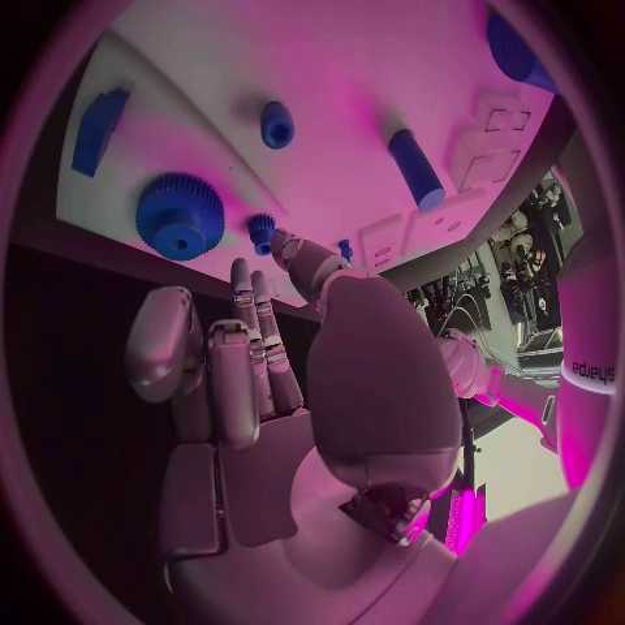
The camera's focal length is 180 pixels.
Compute the norm of the vector from the surface at (203, 166) to the blue gear at (179, 215). Report lengths in meters. -> 0.027 m.
checking depth order, the blue gear at (179, 215) or the surface at (305, 214) nearer the camera? -> The blue gear at (179, 215).
Looking at this photo, what's the depth of the surface at (203, 166), in meters? -> 0.076 m.
What's the range from the camera to the surface at (276, 179), in meters? -> 0.089 m.
